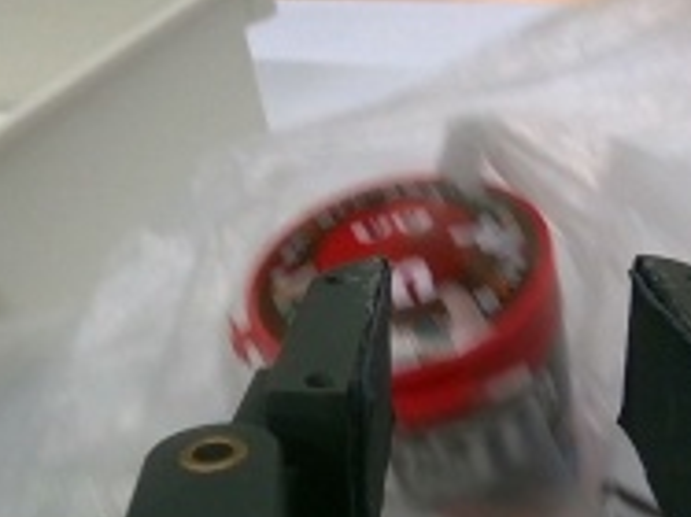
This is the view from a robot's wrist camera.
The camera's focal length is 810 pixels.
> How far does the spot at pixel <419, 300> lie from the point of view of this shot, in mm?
approx. 160 mm
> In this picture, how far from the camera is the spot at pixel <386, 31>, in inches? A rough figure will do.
approx. 18 in
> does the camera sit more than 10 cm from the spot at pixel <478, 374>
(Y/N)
Y
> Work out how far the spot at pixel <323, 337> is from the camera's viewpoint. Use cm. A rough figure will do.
approx. 9 cm
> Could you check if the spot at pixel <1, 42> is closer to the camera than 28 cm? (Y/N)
N
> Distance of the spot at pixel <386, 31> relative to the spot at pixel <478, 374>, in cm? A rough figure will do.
approx. 35 cm
